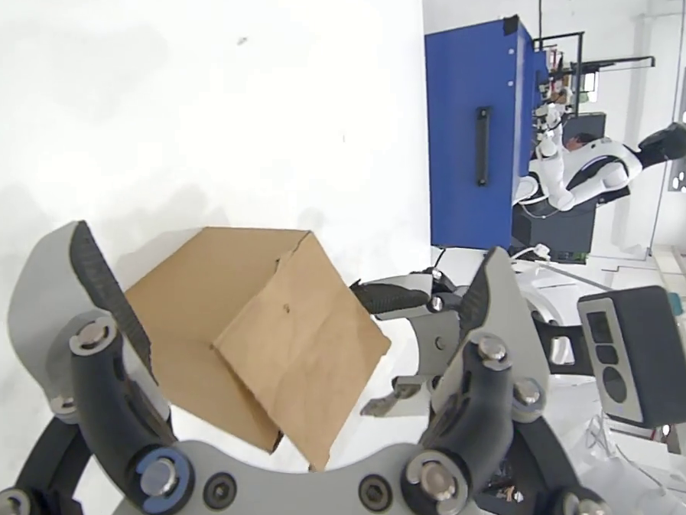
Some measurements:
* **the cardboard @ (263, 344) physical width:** 130 millimeters
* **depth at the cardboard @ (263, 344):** 154 millimeters
